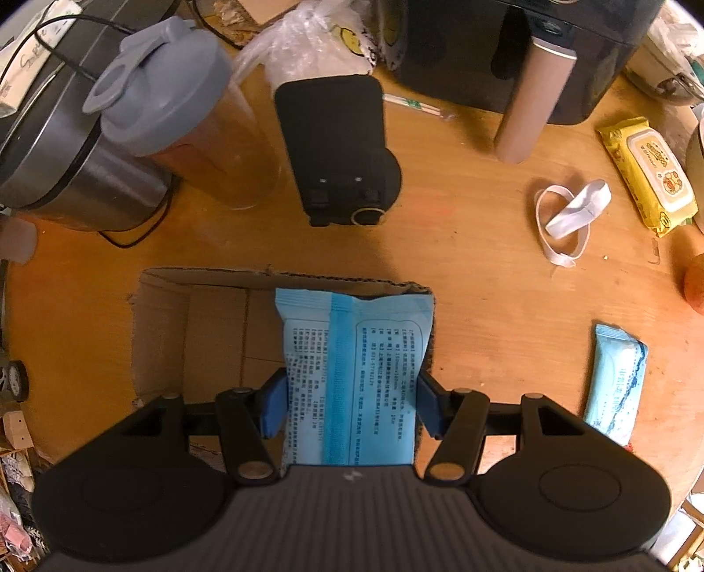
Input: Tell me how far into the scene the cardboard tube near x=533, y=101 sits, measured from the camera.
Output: Close to 6.7 inches.
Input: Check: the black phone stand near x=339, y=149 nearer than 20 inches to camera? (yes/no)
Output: yes
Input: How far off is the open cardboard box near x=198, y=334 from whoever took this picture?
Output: 11.3 inches, roughly.
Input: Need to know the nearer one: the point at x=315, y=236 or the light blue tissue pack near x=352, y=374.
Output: The nearer one is the light blue tissue pack near x=352, y=374.
